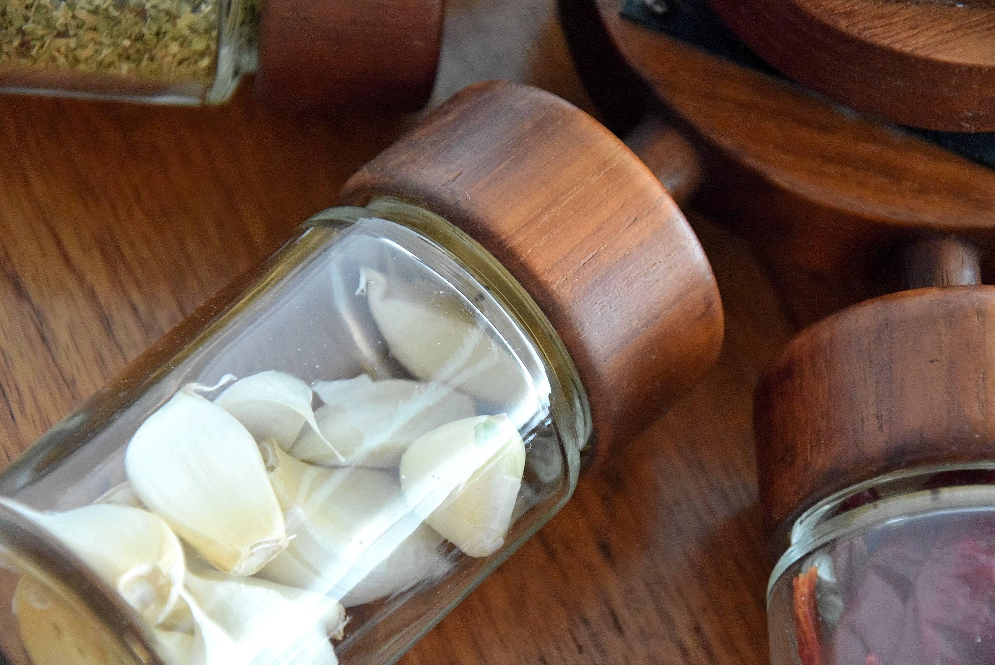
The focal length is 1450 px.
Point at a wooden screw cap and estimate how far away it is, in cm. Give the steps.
Pixel: (569, 240)
Endpoints: (441, 108), (700, 374)
Size in the image = √((700 − 441)² + (374 − 108)²) = 371 px
Real size ≈ 5.1 cm
Depth = focal length × real size ÷ size in the image = 1450 × 5.1 ÷ 371 = 19.9 cm
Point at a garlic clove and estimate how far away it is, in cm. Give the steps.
Pixel: (350, 534)
Endpoints: (271, 476), (436, 578)
Size in the image = √((436 − 271)² + (578 − 476)²) = 194 px
Real size ≈ 2.5 cm
Depth = focal length × real size ÷ size in the image = 1450 × 2.5 ÷ 194 = 18.7 cm
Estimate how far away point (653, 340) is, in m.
0.199
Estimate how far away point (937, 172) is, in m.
0.219
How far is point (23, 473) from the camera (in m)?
0.187
